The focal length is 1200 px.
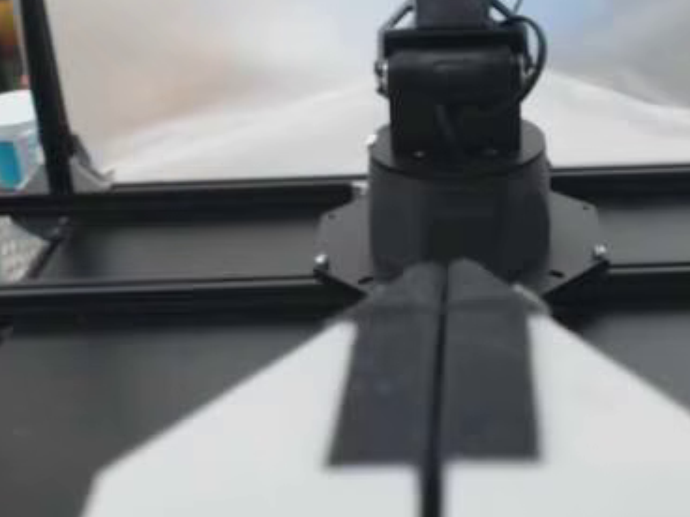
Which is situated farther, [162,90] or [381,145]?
[162,90]

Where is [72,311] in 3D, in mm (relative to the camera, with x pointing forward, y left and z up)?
(837, 187, -37)

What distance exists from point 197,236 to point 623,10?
425 millimetres

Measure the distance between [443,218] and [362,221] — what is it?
0.344ft

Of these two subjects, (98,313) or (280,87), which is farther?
(280,87)

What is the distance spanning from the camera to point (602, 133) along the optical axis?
1076 millimetres

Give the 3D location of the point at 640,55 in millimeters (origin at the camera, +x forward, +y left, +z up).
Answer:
(1062, -264, 183)

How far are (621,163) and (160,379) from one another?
448 millimetres

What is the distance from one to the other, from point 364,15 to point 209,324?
33.4cm

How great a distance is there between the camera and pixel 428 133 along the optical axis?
77.2cm

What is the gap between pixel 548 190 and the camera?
2.703 ft

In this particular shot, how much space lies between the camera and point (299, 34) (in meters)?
1.010

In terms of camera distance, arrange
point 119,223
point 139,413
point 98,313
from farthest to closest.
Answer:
point 119,223 → point 98,313 → point 139,413

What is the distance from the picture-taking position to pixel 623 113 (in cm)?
109.9

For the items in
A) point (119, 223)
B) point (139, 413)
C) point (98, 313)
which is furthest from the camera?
point (119, 223)

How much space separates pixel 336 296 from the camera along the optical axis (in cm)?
81.1

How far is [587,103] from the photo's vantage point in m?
1.088

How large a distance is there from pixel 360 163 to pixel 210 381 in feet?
1.097

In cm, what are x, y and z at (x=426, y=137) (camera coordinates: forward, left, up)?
(77.4, -5.3, 7.8)

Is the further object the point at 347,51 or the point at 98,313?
the point at 347,51

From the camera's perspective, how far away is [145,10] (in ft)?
3.247

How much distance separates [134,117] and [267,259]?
21.7 cm

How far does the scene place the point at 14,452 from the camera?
0.688 meters
